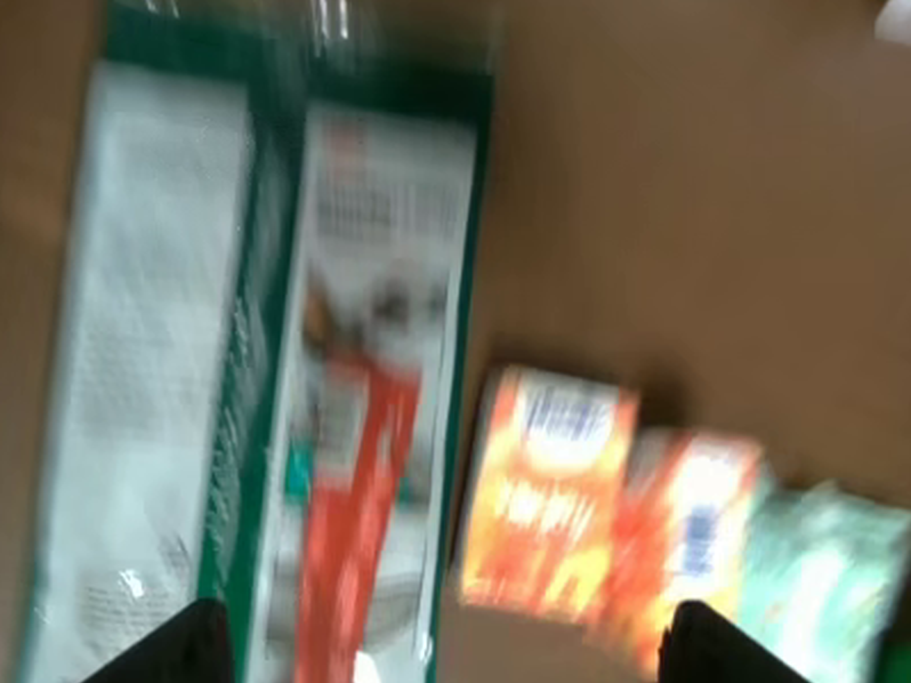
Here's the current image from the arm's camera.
- to reach the orange packet @ (560, 419) do the jaws go right?
- Yes.
- to reach the package @ (697, 471) do the jaws go right?
- Yes.
- Robot, how far forward along the gripper's pointing direction is the package @ (697, 471) from your fingertips? Give it in inches.
- Approx. 5.1 inches.
- How far ahead of the fingertips, along the gripper's axis, is the orange packet @ (560, 419)? Give it in inches.
- Approx. 5.8 inches.
